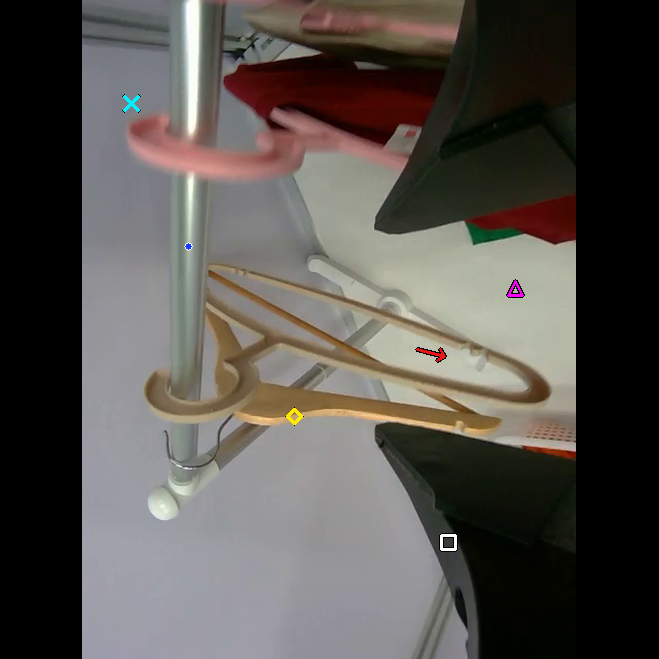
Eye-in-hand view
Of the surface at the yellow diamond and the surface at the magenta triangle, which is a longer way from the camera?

the surface at the magenta triangle

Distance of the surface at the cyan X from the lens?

21.9 inches

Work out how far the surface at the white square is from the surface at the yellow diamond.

11.3 inches

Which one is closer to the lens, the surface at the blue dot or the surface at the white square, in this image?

the surface at the white square

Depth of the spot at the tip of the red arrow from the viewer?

28.1 inches

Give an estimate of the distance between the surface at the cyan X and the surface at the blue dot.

19.6 inches

